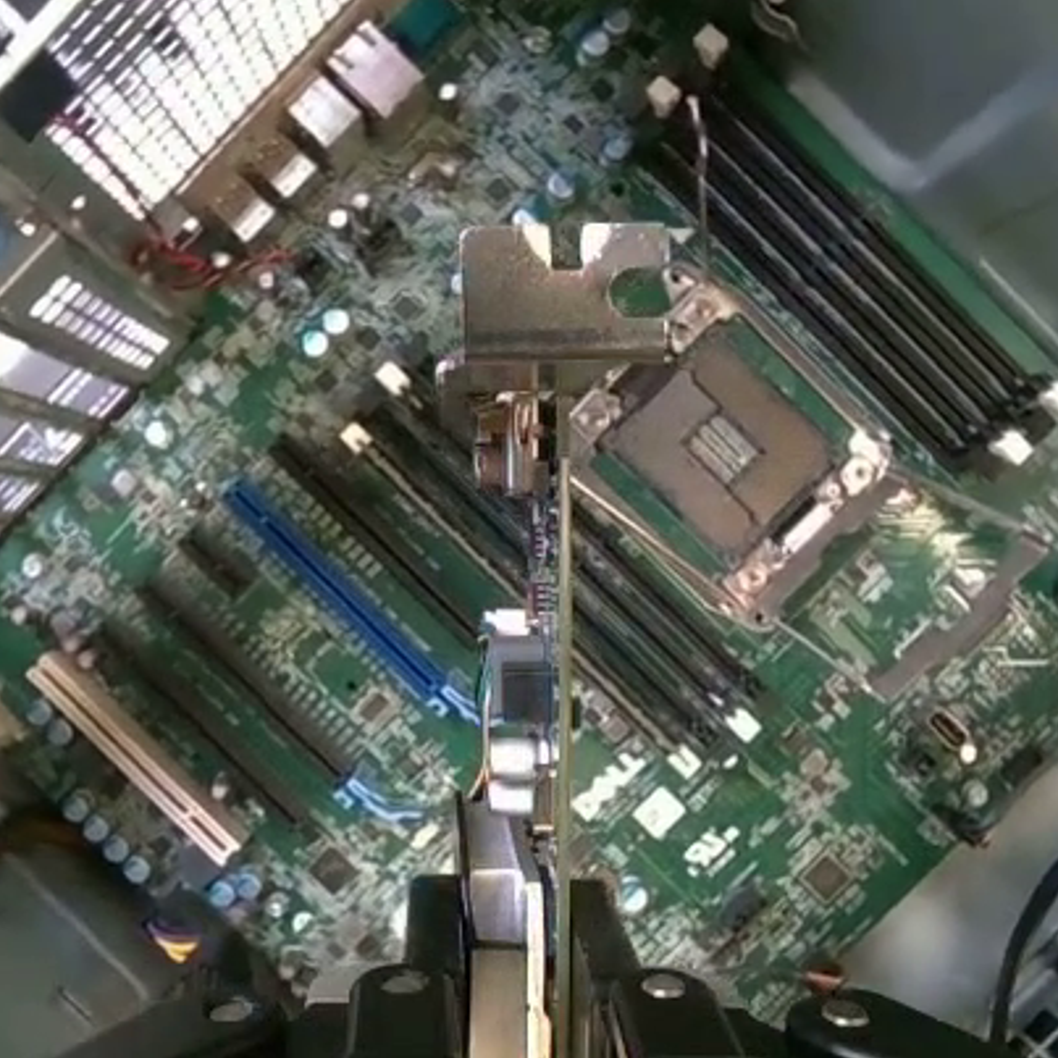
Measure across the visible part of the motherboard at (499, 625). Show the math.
Actual size ≈ 30.5 cm
Edge pixels: (222, 915), (899, 208)
Size in pixels = sqrt((899 - 222)^2 + (915 - 208)^2) = 979 px
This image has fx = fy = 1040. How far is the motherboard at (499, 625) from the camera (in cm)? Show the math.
Distance from the camera = focal length * actual size / size in pixels = 1040 * 30.5 / 979 = 32.4 cm
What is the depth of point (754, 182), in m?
0.314
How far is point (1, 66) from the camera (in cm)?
17.4
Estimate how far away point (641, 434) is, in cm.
31.8
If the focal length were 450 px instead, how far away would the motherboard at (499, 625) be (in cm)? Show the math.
Distance from the camera = focal length * actual size / size in pixels = 450 * 30.5 / 979 = 14.0 cm
